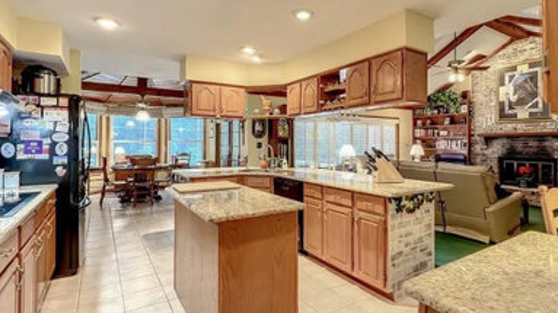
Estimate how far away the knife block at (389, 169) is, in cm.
298.6
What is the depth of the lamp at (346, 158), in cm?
413.3
